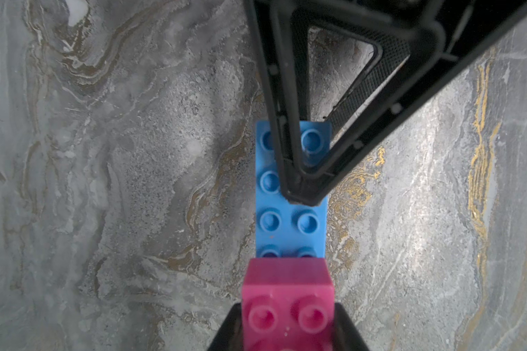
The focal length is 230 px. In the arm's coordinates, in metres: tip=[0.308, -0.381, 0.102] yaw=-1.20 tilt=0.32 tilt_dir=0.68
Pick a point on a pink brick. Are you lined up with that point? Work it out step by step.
Pink brick: at (288, 323)
Where the gripper would land: (290, 317)
Error right in the image ~ 0.001 m
Error up in the image ~ 0.008 m (as if seen from straight overhead; perspective puts the point's pixel below the landing spot)
Image right, in the arm's axes = (cos(yaw), sin(yaw)) = (cos(-1.20), sin(-1.20)) = (0.362, -0.932)
Image up, in the arm's axes = (-sin(yaw), cos(yaw)) = (0.932, 0.362)
Move = error right * image right + error up * image up = 0.001 * (0.362, -0.932) + 0.008 * (0.932, 0.362) = (0.008, 0.002) m
New position = tip + move = (0.308, -0.381) + (0.008, 0.002) = (0.316, -0.379) m
Length of the move = sqrt(0.008**2 + 0.002**2) = 0.008 m
Lined up (within 0.02 m)? 0.008 < 0.02, so yes
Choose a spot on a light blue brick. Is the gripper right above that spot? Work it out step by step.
Light blue brick: at (288, 225)
Where the gripper would land: (290, 317)
Error right in the image ~ -0.002 m
Error up in the image ~ 0.033 m
Image right, in the arm's axes = (cos(yaw), sin(yaw)) = (cos(-1.20), sin(-1.20)) = (0.362, -0.932)
Image up, in the arm's axes = (-sin(yaw), cos(yaw)) = (0.932, 0.362)
Move = error right * image right + error up * image up = -0.002 * (0.362, -0.932) + 0.033 * (0.932, 0.362) = (0.030, 0.014) m
New position = tip + move = (0.308, -0.381) + (0.030, 0.014) = (0.338, -0.367) m
Length of the move = sqrt(0.030**2 + 0.014**2) = 0.033 m
Lined up (within 0.02 m)? 0.033 >= 0.02, so no
